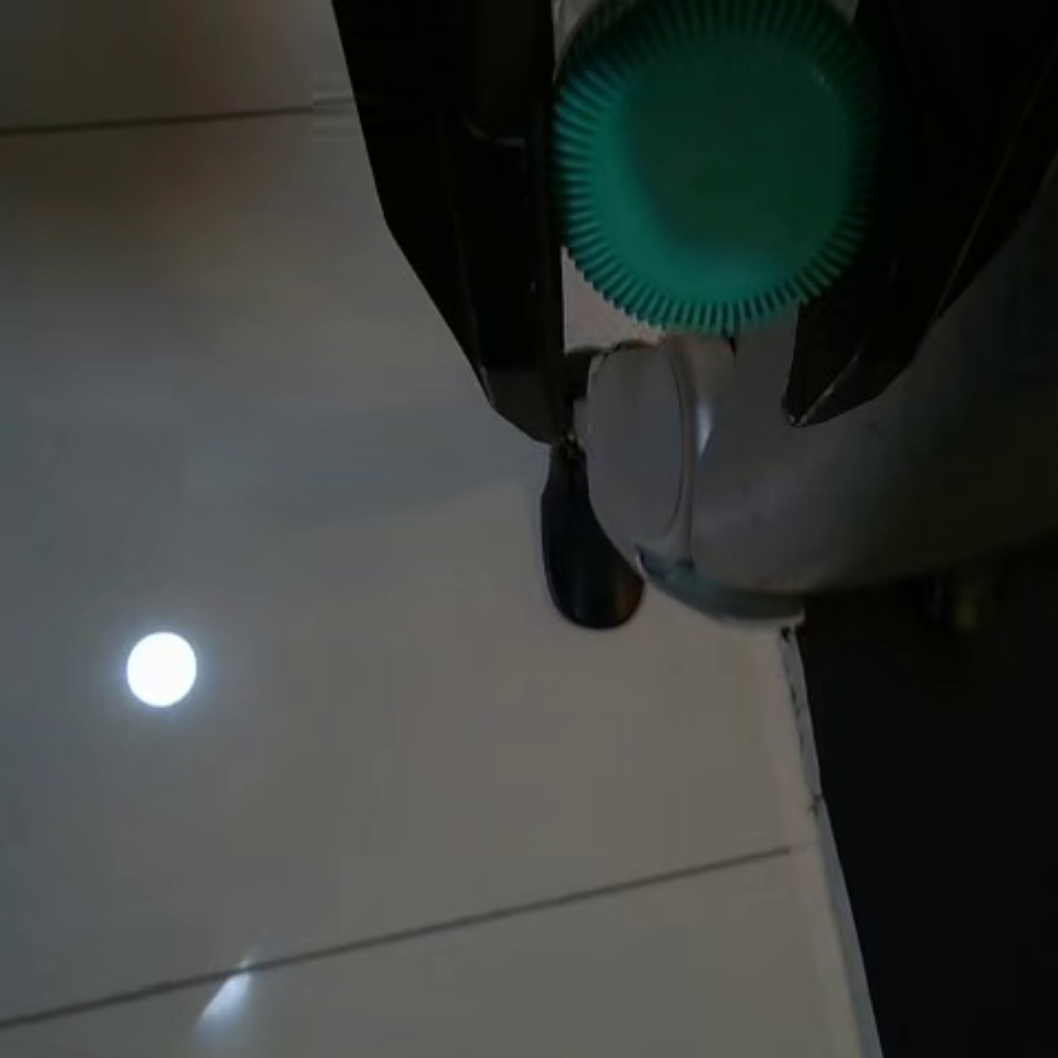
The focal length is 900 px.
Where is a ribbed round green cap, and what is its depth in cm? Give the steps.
Position in the image: (715, 133)
Opposite edges: (556, 166), (876, 166)
Size in pixels = 876 - 556 = 320 px
Physical size ≈ 2.8 cm
Distance from the camera = focal length × physical size / size in pixels = 900 × 2.8 / 320 = 7.9 cm
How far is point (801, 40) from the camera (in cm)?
7.0
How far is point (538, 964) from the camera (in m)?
0.602
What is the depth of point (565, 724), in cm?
61.2
